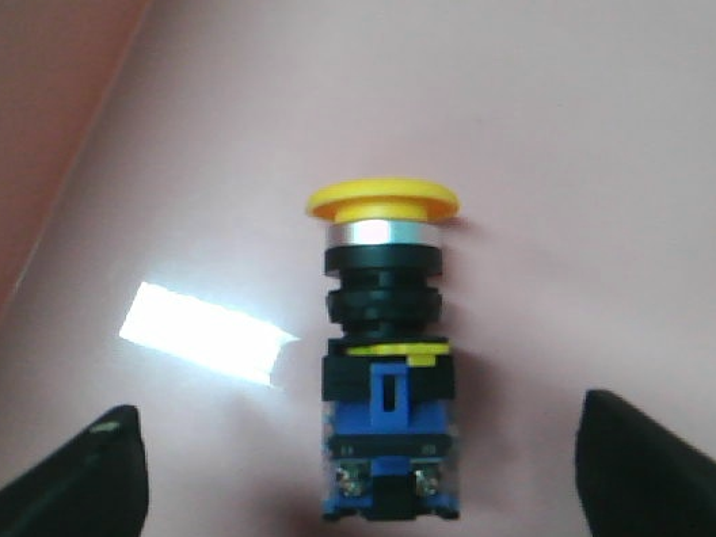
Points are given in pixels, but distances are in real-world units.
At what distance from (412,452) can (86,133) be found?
12.0 centimetres

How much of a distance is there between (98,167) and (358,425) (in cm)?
10.0

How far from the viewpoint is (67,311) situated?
0.561ft

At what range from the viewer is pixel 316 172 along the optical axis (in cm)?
18.0

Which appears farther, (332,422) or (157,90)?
(157,90)

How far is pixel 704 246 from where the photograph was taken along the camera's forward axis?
0.596 feet

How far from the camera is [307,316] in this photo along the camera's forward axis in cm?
17.4

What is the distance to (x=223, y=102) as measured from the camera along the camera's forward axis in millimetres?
182

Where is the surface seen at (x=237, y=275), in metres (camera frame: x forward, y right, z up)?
(0.175, -0.031, -0.002)

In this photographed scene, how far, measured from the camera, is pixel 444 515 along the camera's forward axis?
13.4 cm

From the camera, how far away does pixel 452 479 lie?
139mm

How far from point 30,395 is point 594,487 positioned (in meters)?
0.133

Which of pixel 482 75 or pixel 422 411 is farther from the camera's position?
pixel 482 75

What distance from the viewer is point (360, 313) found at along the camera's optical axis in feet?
0.463

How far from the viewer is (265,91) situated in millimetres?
183

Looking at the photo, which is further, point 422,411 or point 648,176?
point 648,176

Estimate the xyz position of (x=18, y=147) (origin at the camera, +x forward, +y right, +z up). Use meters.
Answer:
(0.172, -0.086, 0.031)

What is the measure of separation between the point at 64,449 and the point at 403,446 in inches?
2.49

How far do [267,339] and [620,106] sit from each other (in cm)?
11.8

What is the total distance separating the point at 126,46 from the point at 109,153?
0.101ft

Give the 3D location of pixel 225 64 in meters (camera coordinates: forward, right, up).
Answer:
(0.184, -0.036, 0.056)
